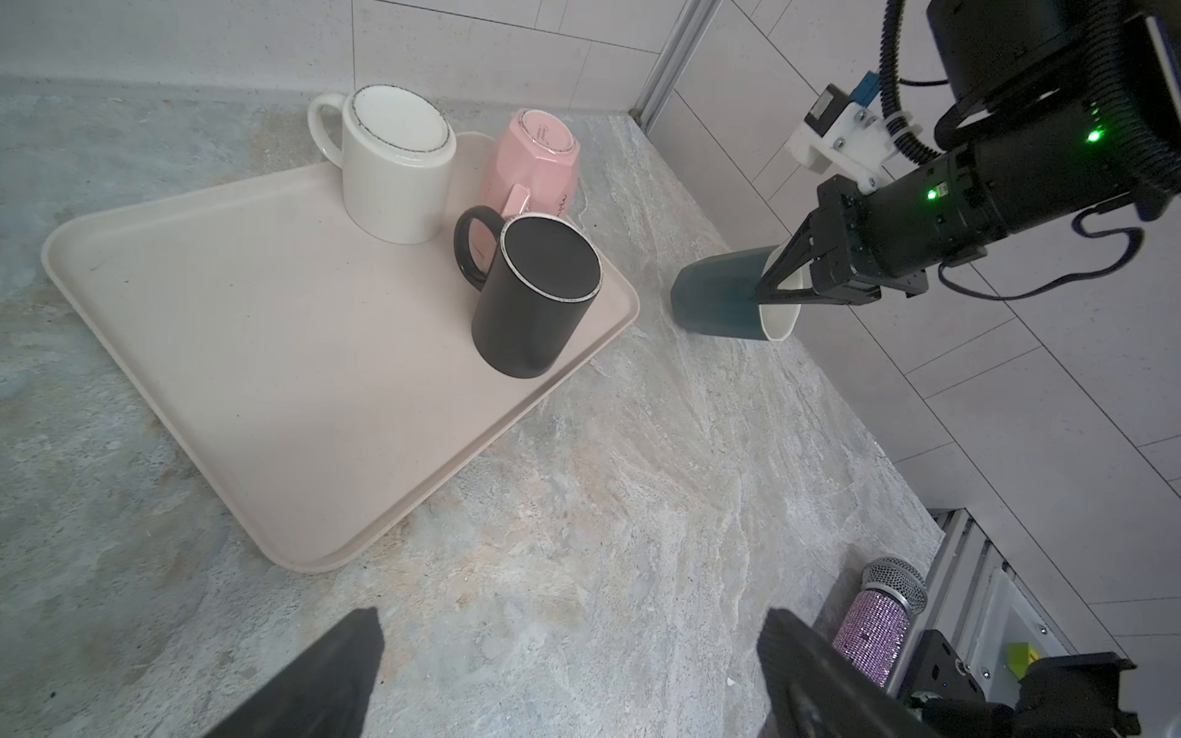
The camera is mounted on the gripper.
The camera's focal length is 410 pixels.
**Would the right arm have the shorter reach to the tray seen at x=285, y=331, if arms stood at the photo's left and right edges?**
No.

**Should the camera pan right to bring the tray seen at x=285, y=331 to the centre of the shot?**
No.

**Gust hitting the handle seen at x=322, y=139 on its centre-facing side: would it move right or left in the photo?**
Left.

